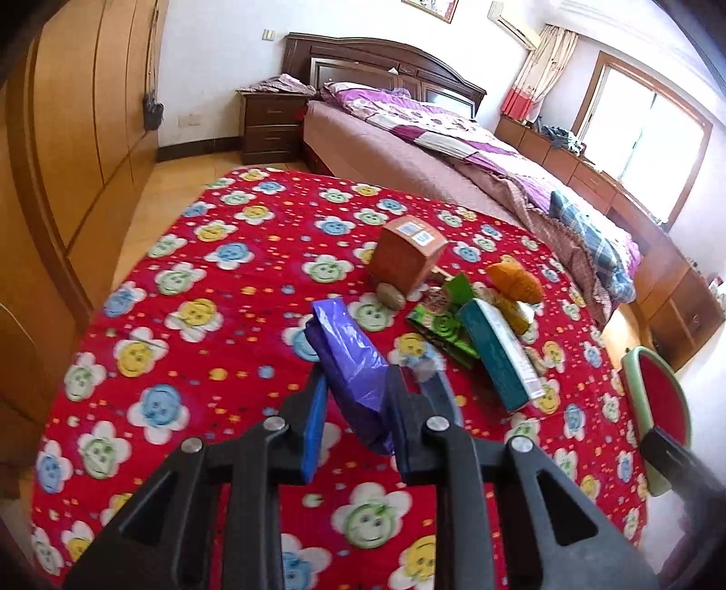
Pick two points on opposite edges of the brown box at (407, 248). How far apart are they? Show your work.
Actual size: about 6.2 cm
Edges: (386, 282), (424, 221)
Size in pixels = sqrt((424 - 386)^2 + (282 - 221)^2) = 72 px
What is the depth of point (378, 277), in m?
0.236
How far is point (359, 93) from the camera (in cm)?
142.7
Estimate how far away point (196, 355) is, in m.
0.156
